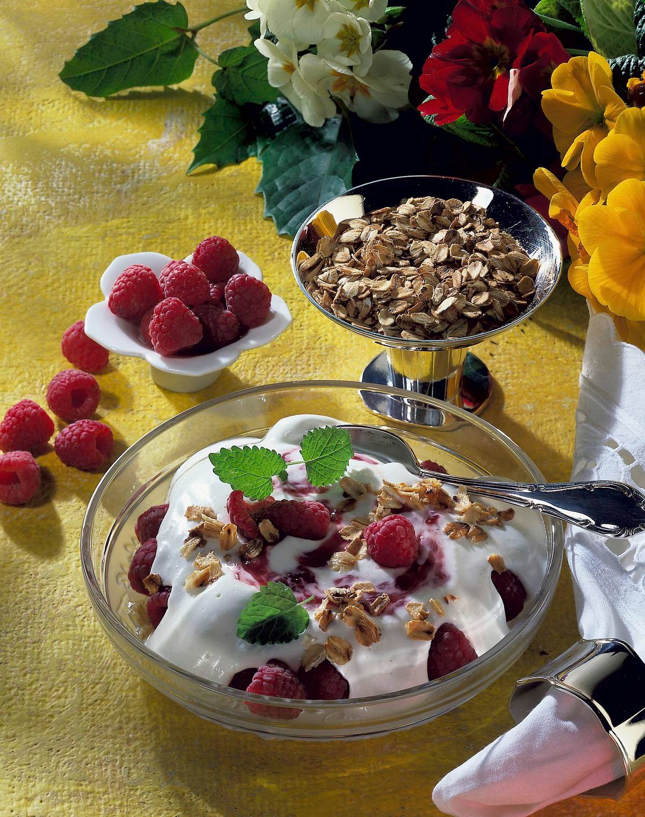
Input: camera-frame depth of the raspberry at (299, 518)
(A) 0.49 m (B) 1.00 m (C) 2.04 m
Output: A
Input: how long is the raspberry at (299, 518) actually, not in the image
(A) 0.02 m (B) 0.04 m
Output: A
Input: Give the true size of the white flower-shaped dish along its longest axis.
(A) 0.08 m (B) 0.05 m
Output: A
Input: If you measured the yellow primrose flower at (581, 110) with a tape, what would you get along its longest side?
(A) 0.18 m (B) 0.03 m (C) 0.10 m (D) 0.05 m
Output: D
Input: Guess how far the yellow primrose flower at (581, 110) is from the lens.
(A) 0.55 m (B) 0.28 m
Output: A
